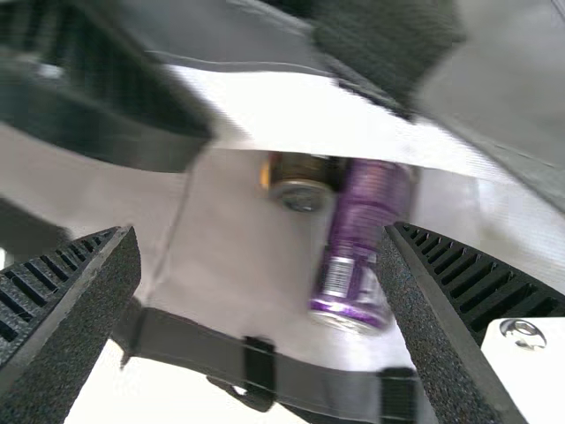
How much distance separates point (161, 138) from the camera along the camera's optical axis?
105mm

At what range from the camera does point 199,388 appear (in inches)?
11.56

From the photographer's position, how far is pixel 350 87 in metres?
0.108

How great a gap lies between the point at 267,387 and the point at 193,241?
0.111 metres

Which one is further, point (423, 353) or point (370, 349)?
point (370, 349)

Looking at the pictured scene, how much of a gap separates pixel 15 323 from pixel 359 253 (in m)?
0.203

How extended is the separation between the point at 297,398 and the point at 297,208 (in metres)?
0.149

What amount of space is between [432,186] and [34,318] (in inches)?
11.02

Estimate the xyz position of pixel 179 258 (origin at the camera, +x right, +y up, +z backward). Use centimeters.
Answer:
(-7.0, -3.2, -23.6)

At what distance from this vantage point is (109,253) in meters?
0.095

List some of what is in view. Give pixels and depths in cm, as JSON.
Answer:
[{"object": "purple can", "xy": [362, 239], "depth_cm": 24.5}, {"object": "dark bottle", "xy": [302, 181], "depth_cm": 28.0}]

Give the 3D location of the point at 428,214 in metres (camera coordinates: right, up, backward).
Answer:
(0.117, -0.002, -0.279)

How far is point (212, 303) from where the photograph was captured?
0.762 ft

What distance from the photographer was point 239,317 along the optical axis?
241 mm

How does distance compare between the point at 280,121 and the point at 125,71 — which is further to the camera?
the point at 280,121

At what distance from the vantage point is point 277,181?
0.288 metres

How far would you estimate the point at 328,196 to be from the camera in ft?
0.942

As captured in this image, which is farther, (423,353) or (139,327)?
(139,327)
